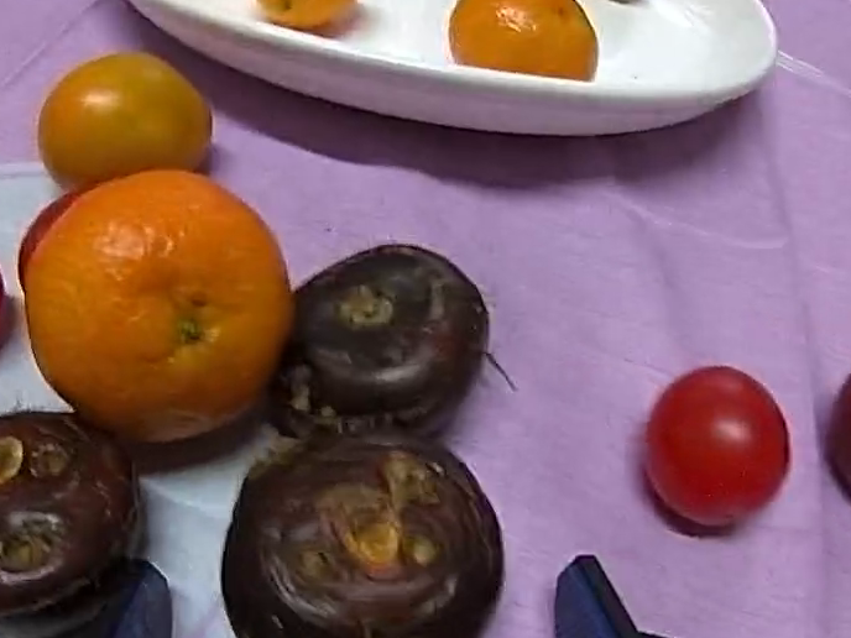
Give me the width of the big orange seen at x=161, y=306, please.
Options: 0.079 m | 0.261 m | 0.143 m | 0.043 m
0.043 m
How far into the scene is the dark brown round fruit seen at x=360, y=574, counting from the camera?
Options: 0.105 m | 0.153 m
0.105 m
Tell which is farther away: the big orange seen at x=161, y=306 or the dark passion fruit seen at x=387, y=345.
Options: the dark passion fruit | the big orange
the dark passion fruit
